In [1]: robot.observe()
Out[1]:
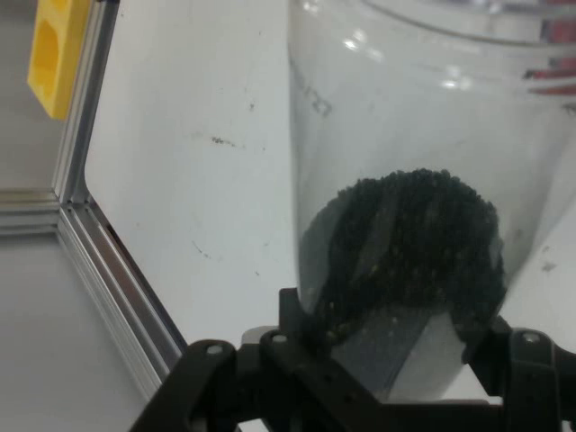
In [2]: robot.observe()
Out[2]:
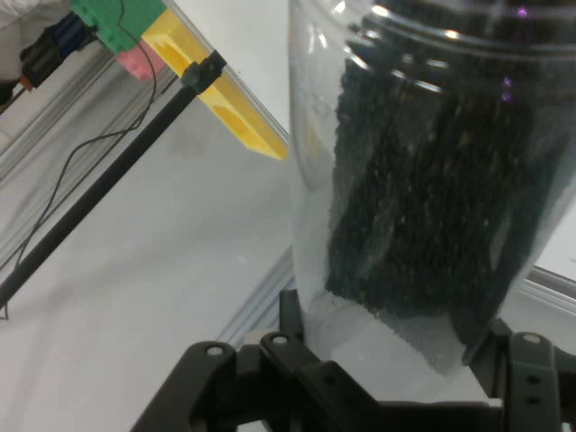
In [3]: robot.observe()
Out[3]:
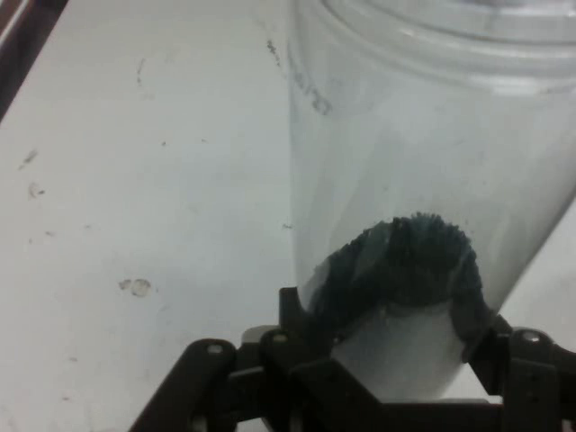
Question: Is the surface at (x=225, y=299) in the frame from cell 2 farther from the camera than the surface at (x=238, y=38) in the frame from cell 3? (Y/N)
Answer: Y.

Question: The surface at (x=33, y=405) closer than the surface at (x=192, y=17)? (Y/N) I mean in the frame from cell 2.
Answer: N.

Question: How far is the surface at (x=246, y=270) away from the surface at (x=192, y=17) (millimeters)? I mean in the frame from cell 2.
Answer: 605

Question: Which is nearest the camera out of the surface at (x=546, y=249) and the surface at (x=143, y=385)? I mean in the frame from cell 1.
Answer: surface at (x=546, y=249)

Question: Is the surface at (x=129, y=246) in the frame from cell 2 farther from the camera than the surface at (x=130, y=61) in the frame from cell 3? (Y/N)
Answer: Y.

